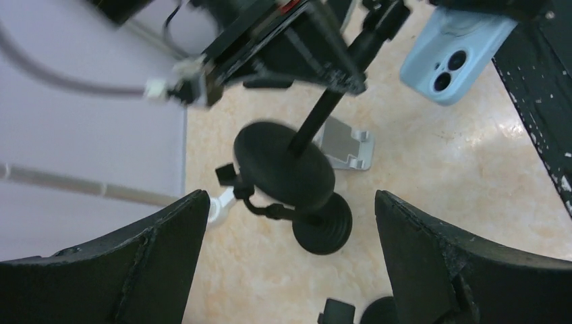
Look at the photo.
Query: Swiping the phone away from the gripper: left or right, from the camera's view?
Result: right
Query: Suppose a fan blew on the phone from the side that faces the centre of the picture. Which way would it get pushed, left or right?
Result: right
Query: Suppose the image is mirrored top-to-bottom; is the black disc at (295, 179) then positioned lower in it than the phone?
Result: no
